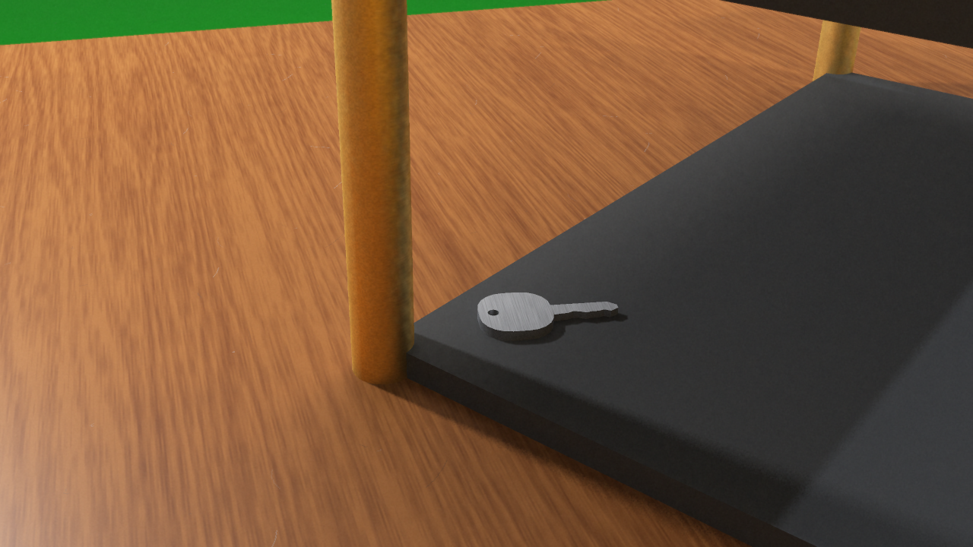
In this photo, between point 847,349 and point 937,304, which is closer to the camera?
point 847,349

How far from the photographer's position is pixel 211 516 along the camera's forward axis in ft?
0.993

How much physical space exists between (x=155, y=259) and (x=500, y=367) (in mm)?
167

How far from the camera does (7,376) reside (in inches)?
14.25

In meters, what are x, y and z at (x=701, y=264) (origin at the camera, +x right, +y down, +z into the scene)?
(0.084, -0.003, 0.417)

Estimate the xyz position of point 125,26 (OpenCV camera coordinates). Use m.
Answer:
(-1.344, -0.922, 3.975)

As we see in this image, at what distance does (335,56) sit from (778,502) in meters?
0.179

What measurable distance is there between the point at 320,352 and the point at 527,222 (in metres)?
0.131

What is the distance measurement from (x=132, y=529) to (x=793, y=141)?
37.0cm

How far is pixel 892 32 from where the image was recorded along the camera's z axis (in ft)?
0.718

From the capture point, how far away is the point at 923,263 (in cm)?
42.1

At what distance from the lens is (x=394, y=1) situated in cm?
30.1

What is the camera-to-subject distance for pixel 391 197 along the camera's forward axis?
0.328m

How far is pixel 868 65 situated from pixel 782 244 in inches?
11.55

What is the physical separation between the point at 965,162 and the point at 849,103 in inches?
3.38

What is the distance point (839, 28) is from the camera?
61.2cm

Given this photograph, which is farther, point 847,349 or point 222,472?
point 847,349

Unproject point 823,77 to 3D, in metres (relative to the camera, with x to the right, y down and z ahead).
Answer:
(0.195, -0.114, 0.618)

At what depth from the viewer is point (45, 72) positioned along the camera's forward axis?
639 mm

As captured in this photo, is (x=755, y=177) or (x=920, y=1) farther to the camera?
(x=755, y=177)

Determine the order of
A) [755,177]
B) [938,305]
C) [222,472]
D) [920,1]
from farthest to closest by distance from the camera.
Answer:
1. [755,177]
2. [938,305]
3. [222,472]
4. [920,1]

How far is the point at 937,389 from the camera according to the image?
34.5 cm

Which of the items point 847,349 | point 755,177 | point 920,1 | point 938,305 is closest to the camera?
point 920,1
